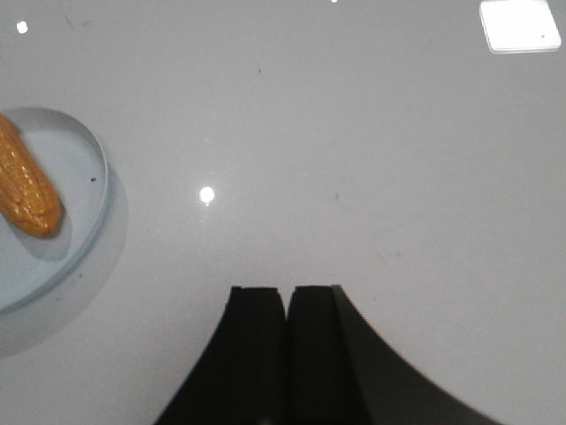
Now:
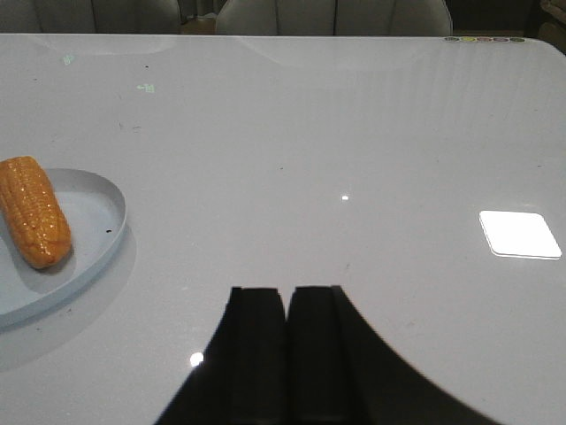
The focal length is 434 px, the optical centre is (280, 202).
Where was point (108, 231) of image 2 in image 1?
[92, 180]
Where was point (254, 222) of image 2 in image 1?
[239, 152]
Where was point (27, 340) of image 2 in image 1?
[51, 311]
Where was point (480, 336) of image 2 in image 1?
[463, 259]
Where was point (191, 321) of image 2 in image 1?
[197, 275]
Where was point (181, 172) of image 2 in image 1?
[151, 90]
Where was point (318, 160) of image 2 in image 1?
[299, 56]
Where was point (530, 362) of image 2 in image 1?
[506, 282]
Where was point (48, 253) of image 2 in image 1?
[42, 226]
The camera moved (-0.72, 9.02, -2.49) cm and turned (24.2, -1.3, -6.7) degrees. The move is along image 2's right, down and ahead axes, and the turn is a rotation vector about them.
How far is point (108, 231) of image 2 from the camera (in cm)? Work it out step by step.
Same point in image 1: (92, 180)
Lens distortion: small
With the camera's turn undone = (92, 180) rotated by (-24.2, 1.3, 6.7) degrees = (86, 347)
Parallax in y = 347 - 231 = 116 px
Pixels from centre = 347 - 202 = 145 px
Depth = (focal length * move down - pixels from centre * move ahead) / parallax = (434 * 9.02 - 145 * (-2.49)) / 116 = (3914.68 - (-361.05)) / 116 = 4275.73 / 116 = 36.9 cm
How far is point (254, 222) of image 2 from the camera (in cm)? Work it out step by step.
Same point in image 1: (239, 152)
Lens distortion: small
With the camera's turn undone = (239, 152) rotated by (-24.2, 1.3, 6.7) degrees = (243, 335)
Parallax in y = 335 - 222 = 113 px
Pixels from centre = 335 - 202 = 133 px
Depth = (focal length * move down - pixels from centre * move ahead) / parallax = (434 * 9.02 - 133 * (-2.49)) / 113 = (3914.68 - (-331.17)) / 113 = 4245.85 / 113 = 37.6 cm
